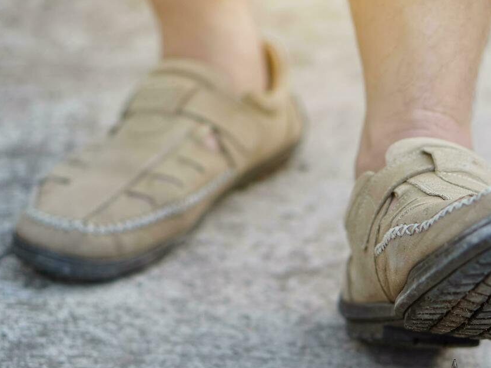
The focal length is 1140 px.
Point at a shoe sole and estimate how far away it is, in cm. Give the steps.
Position in the image: (128, 262)
Opposite edges: (43, 272), (297, 145)
Apparent span = √((297 − 43)² + (272 − 145)²) = 284 px
Real span ≈ 18.9 cm
Depth = focal length × real span / apparent span = 1140 × 18.9 / 284 = 75.9 cm
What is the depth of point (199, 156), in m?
0.820
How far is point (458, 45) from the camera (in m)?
0.671
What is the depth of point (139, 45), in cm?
111.6
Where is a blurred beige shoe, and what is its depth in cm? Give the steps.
Position in the image: (156, 170)
Opposite edges: (26, 261), (286, 79)
Apparent span = √((286 − 26)² + (261 − 79)²) = 317 px
Real span ≈ 22.5 cm
Depth = focal length × real span / apparent span = 1140 × 22.5 / 317 = 80.9 cm
